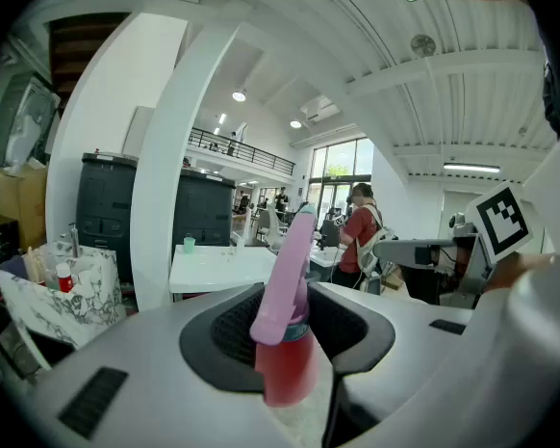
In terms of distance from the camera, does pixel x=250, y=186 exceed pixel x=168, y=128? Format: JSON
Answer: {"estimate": true}
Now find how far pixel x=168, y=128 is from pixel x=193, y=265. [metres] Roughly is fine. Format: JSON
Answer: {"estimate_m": 0.7}
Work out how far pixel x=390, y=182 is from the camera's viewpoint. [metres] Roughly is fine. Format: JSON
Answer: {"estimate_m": 3.9}
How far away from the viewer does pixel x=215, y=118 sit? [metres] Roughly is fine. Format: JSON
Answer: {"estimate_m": 4.9}
